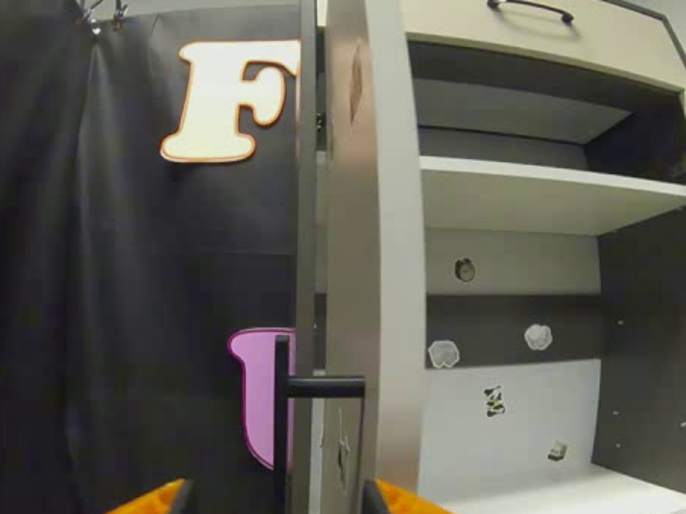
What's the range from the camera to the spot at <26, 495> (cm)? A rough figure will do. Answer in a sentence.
Looking through the camera, the spot at <26, 495> is about 60 centimetres away.

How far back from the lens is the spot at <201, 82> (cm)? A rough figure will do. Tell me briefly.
The spot at <201, 82> is at a depth of 77 centimetres.

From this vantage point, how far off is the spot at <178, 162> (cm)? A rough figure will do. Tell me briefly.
The depth of the spot at <178, 162> is 74 centimetres.

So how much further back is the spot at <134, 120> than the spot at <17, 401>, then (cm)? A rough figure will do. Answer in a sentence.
Relative to the camera, the spot at <134, 120> is deeper than the spot at <17, 401> by 12 centimetres.

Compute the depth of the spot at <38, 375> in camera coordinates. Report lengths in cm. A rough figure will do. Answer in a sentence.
The range from the camera to the spot at <38, 375> is 65 centimetres.

